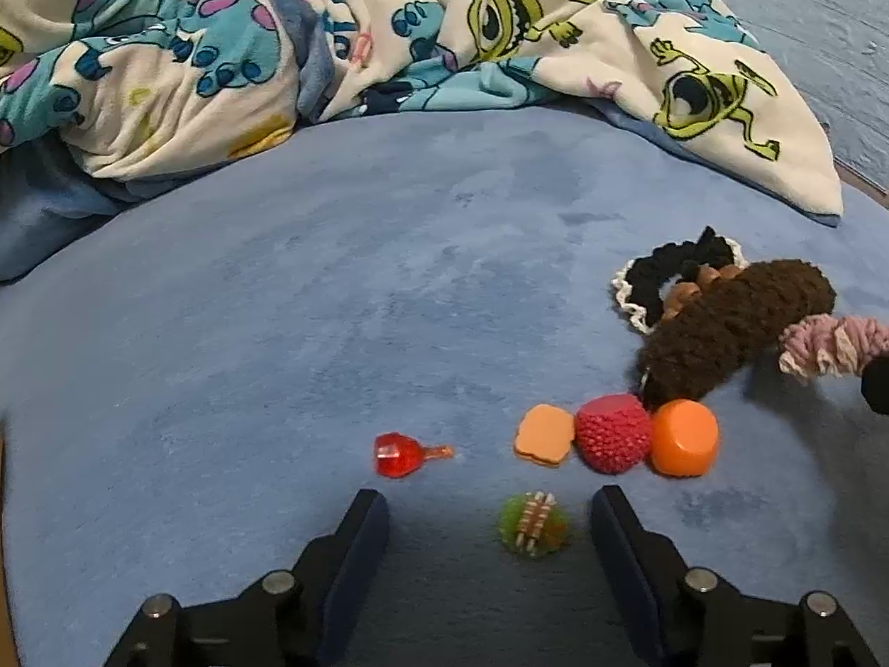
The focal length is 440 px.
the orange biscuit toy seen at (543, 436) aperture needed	18 millimeters
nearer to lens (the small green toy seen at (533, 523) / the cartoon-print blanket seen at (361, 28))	The small green toy
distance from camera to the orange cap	124 millimeters
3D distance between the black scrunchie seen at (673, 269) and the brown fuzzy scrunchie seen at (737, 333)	65 millimeters
